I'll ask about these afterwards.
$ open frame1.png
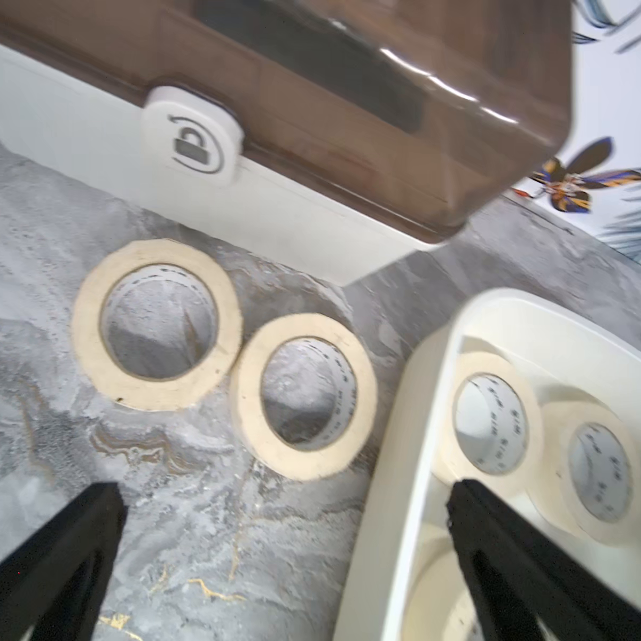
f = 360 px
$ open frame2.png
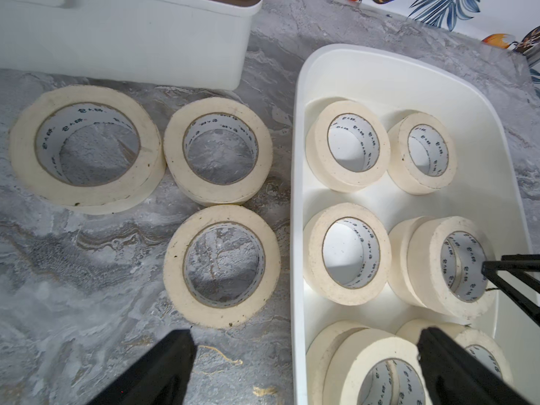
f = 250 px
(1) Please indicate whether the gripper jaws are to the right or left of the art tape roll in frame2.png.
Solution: right
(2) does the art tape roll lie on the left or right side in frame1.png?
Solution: right
